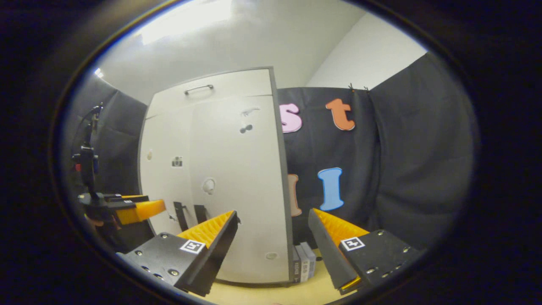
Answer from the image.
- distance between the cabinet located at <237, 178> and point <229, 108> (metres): 0.223
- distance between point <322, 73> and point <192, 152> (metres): 2.239
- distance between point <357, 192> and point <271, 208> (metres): 0.659
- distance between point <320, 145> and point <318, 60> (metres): 1.831
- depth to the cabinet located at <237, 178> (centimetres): 32.0
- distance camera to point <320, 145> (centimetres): 78.1
